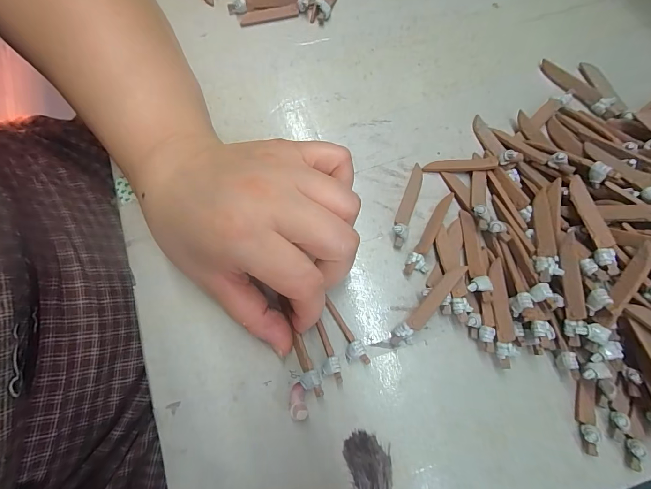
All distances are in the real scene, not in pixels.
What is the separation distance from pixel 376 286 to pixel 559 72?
0.200m

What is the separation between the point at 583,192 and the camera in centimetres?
19.0

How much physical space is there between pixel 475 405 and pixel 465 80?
0.215 metres

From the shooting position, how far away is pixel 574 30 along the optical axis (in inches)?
9.97

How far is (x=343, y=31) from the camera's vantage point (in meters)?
0.261

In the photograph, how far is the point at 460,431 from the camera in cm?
18.4

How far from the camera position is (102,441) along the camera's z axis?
0.908 feet

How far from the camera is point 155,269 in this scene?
0.695 feet

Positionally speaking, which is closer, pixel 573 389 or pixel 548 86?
pixel 573 389

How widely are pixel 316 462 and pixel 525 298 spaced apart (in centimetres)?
14.0

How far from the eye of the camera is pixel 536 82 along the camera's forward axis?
0.794ft

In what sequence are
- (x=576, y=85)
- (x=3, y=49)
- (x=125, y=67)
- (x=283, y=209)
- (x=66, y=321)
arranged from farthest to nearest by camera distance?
(x=3, y=49) → (x=66, y=321) → (x=576, y=85) → (x=125, y=67) → (x=283, y=209)

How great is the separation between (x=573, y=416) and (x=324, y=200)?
178mm

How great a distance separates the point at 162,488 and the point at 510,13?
48.6 cm

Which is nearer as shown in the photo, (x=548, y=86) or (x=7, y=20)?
(x=7, y=20)

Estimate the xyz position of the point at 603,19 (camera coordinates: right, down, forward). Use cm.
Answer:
(20.9, -16.9, 25.5)

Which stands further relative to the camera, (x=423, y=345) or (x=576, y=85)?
(x=576, y=85)

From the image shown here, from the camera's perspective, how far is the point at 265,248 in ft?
0.487

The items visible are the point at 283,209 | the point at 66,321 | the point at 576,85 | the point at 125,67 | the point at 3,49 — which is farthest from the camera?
the point at 3,49

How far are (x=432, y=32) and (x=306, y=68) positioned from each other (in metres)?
0.099

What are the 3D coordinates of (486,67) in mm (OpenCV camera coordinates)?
(117, -129, 247)

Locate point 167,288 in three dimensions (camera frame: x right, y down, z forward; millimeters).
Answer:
(-98, 27, 210)

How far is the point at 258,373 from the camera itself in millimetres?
195
